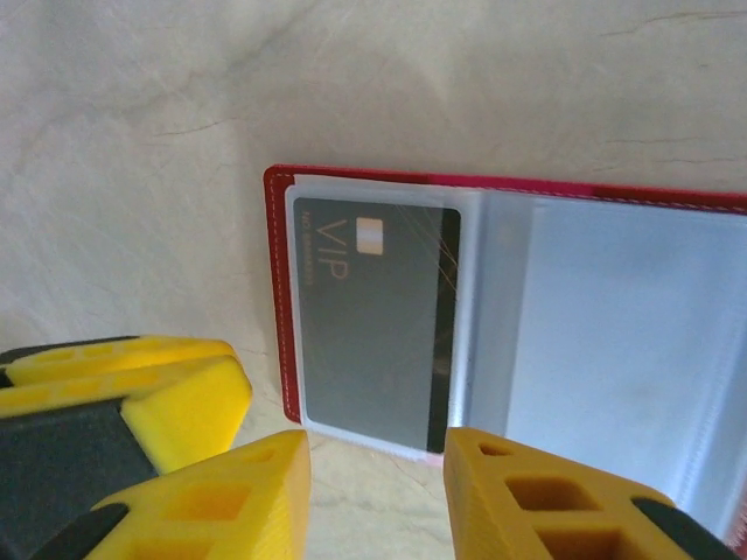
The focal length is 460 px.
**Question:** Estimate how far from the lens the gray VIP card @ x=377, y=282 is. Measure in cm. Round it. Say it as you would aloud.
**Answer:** fourteen centimetres

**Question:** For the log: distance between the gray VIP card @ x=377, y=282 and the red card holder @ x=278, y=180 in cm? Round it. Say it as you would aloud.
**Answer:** five centimetres

